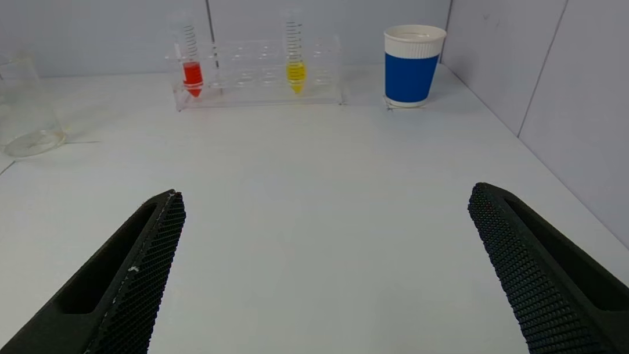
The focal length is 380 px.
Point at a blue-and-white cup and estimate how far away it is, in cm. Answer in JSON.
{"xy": [414, 41], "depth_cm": 45.4}
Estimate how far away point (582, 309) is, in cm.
7.5
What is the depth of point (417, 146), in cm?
43.5
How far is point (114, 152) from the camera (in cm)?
45.0
